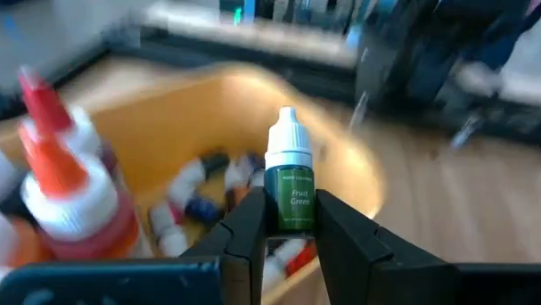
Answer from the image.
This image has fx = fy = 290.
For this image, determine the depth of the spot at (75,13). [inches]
99.0
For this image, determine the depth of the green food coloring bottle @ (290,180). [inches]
3.9
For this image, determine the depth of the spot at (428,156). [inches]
10.8
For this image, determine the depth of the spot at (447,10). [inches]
9.8
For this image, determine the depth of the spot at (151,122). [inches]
7.5
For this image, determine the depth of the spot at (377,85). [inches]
12.1
